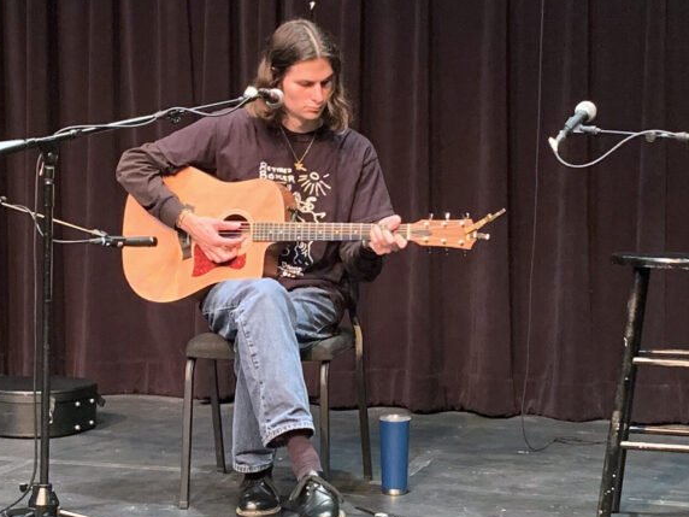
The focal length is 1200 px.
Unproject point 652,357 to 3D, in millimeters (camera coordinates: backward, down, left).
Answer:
(-2984, 245, -762)

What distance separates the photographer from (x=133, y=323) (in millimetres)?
5119

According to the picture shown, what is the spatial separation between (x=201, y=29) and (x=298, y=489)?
8.73 ft

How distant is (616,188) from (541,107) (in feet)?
1.39

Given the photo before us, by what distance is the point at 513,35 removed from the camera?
4.69 meters

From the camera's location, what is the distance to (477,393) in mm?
4712

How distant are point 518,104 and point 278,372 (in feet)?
6.78

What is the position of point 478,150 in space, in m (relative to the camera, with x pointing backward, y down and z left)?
(-4.73, -0.43, -0.53)

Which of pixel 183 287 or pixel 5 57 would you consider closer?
pixel 183 287

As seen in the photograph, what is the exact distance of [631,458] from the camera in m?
3.94

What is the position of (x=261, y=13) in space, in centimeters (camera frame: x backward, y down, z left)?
(-487, -100, 34)

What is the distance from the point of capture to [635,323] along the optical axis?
2.96m

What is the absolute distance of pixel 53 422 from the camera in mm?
4168

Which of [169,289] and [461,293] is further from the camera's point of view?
[461,293]

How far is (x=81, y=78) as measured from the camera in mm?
5124

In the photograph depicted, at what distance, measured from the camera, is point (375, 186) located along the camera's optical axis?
355cm

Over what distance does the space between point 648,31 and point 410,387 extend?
5.36 feet

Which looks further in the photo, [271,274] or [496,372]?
[496,372]

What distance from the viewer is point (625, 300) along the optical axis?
4.61 meters

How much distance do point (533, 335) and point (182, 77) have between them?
1.79m

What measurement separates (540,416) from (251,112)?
1.84 meters
